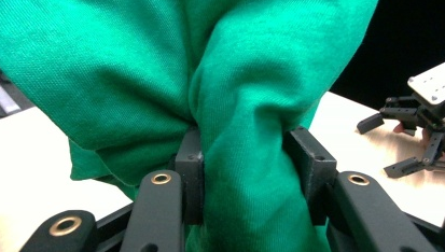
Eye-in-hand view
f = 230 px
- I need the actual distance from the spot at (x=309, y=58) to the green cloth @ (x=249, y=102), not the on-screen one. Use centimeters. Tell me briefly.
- The spot at (x=309, y=58) and the green cloth @ (x=249, y=102) are 2.0cm apart.
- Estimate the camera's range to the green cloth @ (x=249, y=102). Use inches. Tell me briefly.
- The green cloth @ (x=249, y=102) is at a depth of 2.5in.
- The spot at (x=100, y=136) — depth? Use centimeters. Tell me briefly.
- In camera coordinates, the spot at (x=100, y=136) has a depth of 8.2cm.
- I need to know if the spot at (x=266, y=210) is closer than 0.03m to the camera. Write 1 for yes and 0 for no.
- 0
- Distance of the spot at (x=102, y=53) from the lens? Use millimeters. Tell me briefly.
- From where the picture was taken, the spot at (x=102, y=53) is about 73mm away.
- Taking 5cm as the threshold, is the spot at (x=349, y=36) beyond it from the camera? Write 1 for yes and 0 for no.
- 1
